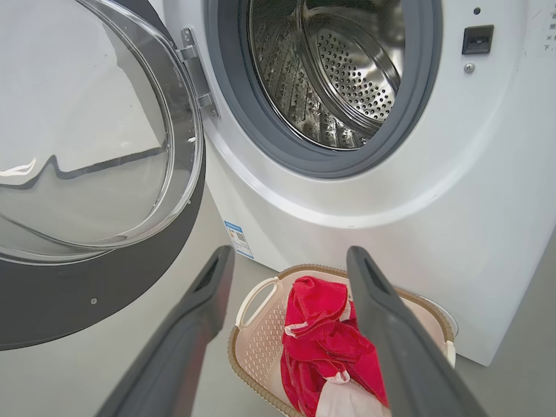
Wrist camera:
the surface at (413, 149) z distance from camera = 33.0 cm
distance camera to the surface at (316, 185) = 46.7 cm
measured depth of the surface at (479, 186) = 28.5 cm
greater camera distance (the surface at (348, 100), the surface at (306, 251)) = the surface at (348, 100)
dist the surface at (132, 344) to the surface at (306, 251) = 45.3 cm
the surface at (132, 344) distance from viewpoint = 64.0 cm
